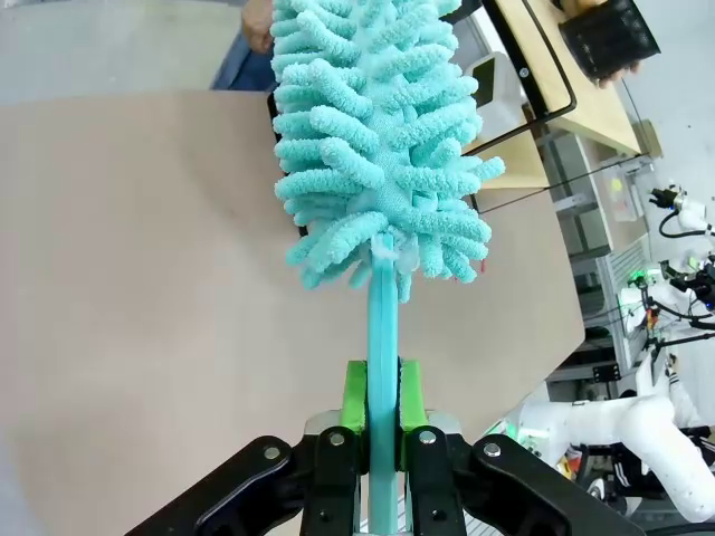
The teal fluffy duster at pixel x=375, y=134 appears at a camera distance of 11.9 centimeters.
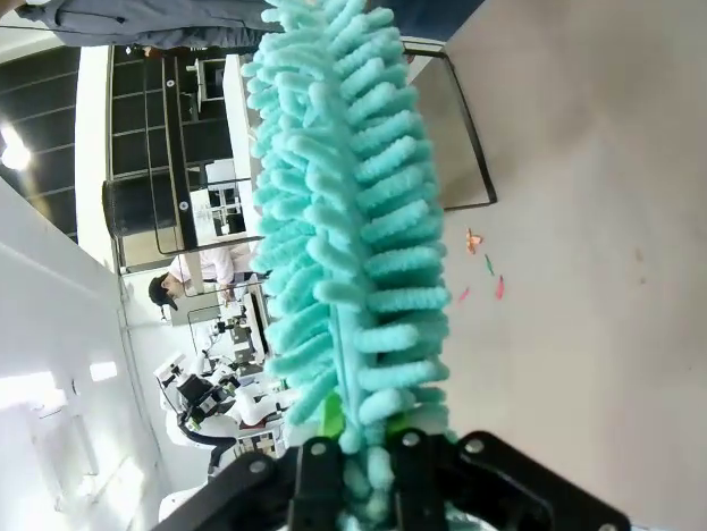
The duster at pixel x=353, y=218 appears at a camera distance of 12.1 centimeters.
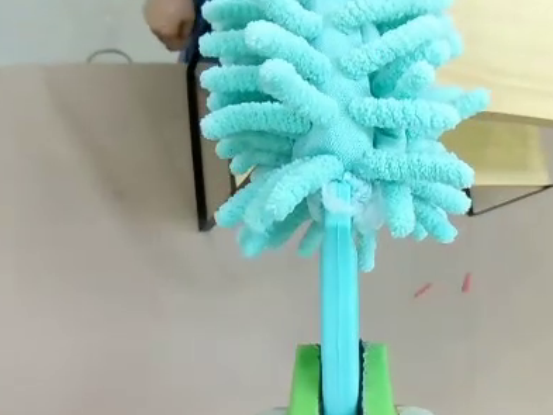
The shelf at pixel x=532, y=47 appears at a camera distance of 35.3 centimeters.
